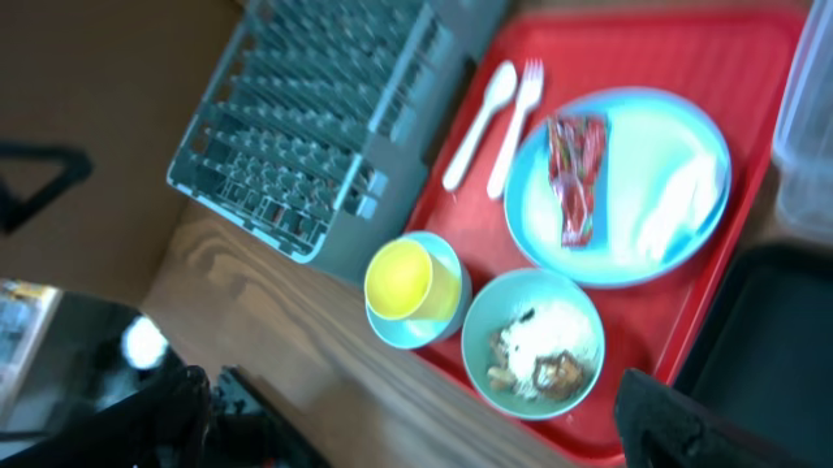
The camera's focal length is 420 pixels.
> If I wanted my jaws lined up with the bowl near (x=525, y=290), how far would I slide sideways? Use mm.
The lateral move that lines the hand up with the bowl near (x=525, y=290) is 100 millimetres right.
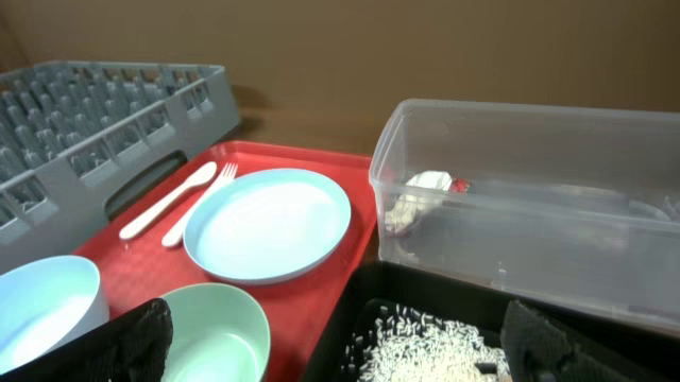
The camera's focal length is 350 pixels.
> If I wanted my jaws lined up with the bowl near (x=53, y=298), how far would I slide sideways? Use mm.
The lateral move that lines the hand up with the bowl near (x=53, y=298) is 264 millimetres left.
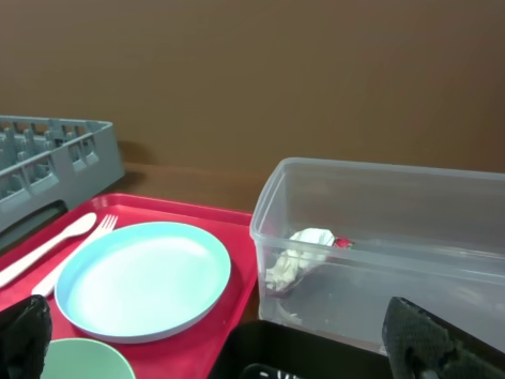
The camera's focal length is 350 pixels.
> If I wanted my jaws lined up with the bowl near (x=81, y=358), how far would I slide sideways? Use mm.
The lateral move that lines the hand up with the bowl near (x=81, y=358) is 101 millimetres left.
